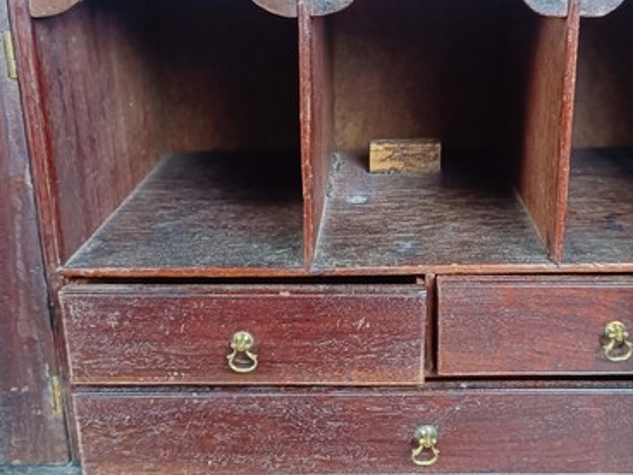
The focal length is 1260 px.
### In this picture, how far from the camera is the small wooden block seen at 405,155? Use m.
0.934 meters.

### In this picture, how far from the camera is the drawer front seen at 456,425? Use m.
0.801 meters.

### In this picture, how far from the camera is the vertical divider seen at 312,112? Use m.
0.753 meters.

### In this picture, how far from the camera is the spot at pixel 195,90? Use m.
0.976 meters.

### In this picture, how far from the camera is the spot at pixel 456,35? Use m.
0.967 meters.

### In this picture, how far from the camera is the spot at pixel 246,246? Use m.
0.805 meters.

